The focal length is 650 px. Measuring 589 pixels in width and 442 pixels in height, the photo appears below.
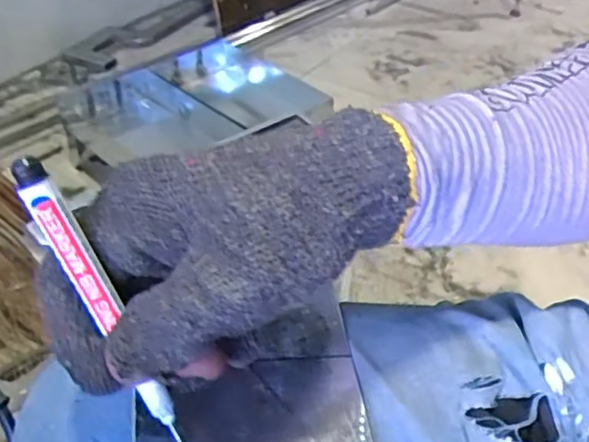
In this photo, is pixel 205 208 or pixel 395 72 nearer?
pixel 205 208

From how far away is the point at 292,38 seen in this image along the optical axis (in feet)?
6.488

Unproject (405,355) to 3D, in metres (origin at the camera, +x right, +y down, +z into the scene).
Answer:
(0.055, 0.067, 0.319)

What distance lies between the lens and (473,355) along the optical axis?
1.061 ft

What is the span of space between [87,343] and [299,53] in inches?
69.95

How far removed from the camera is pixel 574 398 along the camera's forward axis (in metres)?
0.316

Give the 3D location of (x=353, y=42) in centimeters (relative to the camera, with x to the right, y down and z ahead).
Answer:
(18.4, -55.4, 199.7)

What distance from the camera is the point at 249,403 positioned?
0.283m

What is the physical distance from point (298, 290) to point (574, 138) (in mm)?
166

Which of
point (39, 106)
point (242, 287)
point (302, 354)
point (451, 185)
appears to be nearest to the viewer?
point (242, 287)

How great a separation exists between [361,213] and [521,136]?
0.098 metres

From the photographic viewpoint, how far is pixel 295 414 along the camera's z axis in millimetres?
285

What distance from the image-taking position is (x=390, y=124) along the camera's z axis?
259 mm

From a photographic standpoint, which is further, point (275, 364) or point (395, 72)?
point (395, 72)

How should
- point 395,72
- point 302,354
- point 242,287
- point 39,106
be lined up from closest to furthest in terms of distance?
1. point 242,287
2. point 302,354
3. point 39,106
4. point 395,72

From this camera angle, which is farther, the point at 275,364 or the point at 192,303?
the point at 275,364

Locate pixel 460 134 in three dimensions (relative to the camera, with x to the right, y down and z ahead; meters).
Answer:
(0.071, -0.037, 0.275)

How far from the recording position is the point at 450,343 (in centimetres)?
32.9

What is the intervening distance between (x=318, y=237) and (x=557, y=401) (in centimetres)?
16.5

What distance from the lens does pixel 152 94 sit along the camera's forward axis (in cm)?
141.0

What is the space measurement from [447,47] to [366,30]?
0.862 ft

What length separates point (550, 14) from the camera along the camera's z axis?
2.165 metres

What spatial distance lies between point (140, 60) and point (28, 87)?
312 millimetres
